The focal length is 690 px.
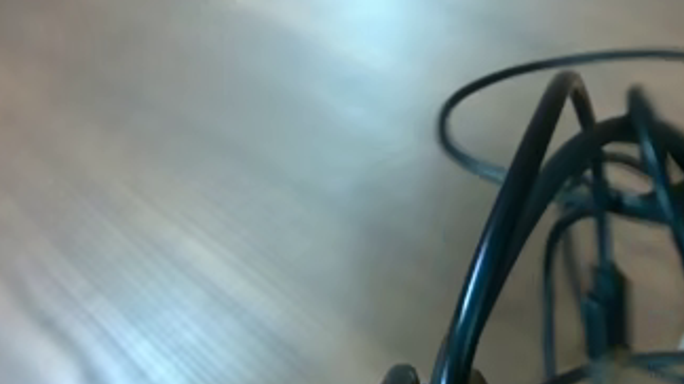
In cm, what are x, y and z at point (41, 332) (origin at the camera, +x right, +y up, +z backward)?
(-19.3, -9.0, -48.2)

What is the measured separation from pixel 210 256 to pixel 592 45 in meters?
0.252

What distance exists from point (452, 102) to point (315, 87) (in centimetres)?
8.6

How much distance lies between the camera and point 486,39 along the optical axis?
14.15 inches

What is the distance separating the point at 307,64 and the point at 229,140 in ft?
0.222

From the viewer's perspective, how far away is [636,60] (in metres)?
0.322

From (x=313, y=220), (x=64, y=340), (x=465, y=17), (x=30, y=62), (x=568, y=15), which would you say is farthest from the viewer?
(x=30, y=62)

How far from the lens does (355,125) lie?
15.37 inches

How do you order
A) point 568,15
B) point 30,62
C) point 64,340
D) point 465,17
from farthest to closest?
point 30,62
point 64,340
point 465,17
point 568,15

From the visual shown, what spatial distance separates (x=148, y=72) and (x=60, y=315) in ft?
0.548

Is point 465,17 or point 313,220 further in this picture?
point 313,220

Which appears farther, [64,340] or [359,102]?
[64,340]

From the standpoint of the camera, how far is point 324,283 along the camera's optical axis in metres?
0.389

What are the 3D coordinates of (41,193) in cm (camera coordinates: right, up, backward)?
(-20.1, 0.0, -49.7)

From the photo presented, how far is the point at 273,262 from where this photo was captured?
40.6 cm

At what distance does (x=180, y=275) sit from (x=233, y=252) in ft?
0.130

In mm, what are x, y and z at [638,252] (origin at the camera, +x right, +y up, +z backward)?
(142, -29, -313)

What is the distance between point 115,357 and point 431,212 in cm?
22.4

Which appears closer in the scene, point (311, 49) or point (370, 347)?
point (370, 347)

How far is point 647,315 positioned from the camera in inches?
12.16

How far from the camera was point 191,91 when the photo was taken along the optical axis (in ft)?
1.468

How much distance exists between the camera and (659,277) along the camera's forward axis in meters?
0.308

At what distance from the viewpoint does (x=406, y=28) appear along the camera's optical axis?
38.2cm
